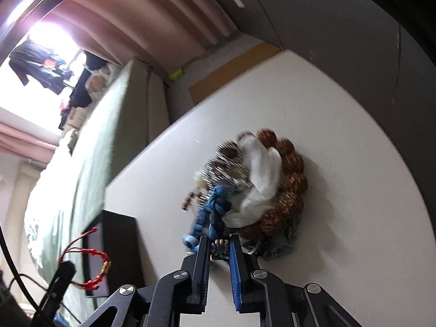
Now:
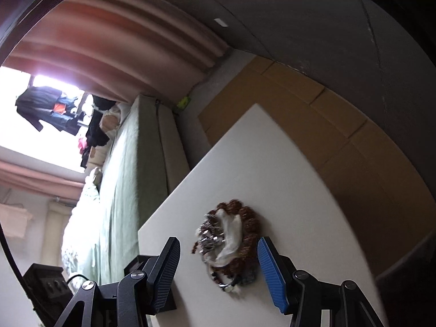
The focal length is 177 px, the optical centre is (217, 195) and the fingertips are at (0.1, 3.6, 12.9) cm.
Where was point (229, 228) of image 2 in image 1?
[262, 164]
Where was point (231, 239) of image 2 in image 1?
[265, 180]
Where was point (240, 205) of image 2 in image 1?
[274, 137]
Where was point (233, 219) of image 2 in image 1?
[269, 152]
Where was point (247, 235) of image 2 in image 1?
[290, 176]
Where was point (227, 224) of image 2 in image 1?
[258, 157]
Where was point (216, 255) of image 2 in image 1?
[236, 206]
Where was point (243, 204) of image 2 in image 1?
[279, 137]
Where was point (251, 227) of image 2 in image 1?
[295, 164]
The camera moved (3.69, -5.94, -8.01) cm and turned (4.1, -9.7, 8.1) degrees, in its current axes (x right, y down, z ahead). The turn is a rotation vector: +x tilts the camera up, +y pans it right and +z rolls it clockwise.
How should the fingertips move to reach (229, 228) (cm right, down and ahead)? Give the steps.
Match in image 1: (262, 164)
Lens distortion: small
With the camera's turn undone = (262, 164) rotated by (-4.1, 9.7, -8.1) degrees = (291, 167)
Parallax in x = 291 − 229 = 62 px
Pixels from centre = 291 − 217 = 74 px
Depth = (focal length × move right − pixels from centre × move ahead) ÷ parallax = (177 × 3.69 − 74 × (-8.01)) ÷ 62 = (653.13 − (-592.74)) ÷ 62 = 1245.87 ÷ 62 = 20.1 cm
Right of the camera = (x − centre x) × depth ÷ focal length = (229 − 217) × 20.1 ÷ 177 = 1.4 cm
Down from the camera = (y − centre y) × depth ÷ focal length = (228 − 195) × 20.1 ÷ 177 = 3.7 cm
Offset = (right, down, depth) − fingertips = (1.4, 3.7, 20.1) − (0.1, 3.6, 12.9) = (1.3, 0.1, 7.2) cm
Between the fingers? no
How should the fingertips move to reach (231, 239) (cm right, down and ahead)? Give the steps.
Match in image 1: (265, 180)
Lens distortion: small
With the camera's turn undone = (265, 180) rotated by (-4.1, 9.7, -8.1) degrees = (297, 183)
Parallax in x = 297 − 231 = 66 px
Pixels from centre = 297 − 217 = 80 px
Depth = (focal length × move right − pixels from centre × move ahead) ÷ parallax = (177 × 3.69 − 80 × (-8.01)) ÷ 66 = (653.13 − (-640.8)) ÷ 66 = 1293.93 ÷ 66 = 19.6 cm
Right of the camera = (x − centre x) × depth ÷ focal length = (231 − 217) × 19.6 ÷ 177 = 1.6 cm
Down from the camera = (y − centre y) × depth ÷ focal length = (239 − 195) × 19.6 ÷ 177 = 4.9 cm
Offset = (right, down, depth) − fingertips = (1.6, 4.9, 19.6) − (0.1, 3.6, 12.9) = (1.5, 1.3, 6.7) cm
Between the fingers? no
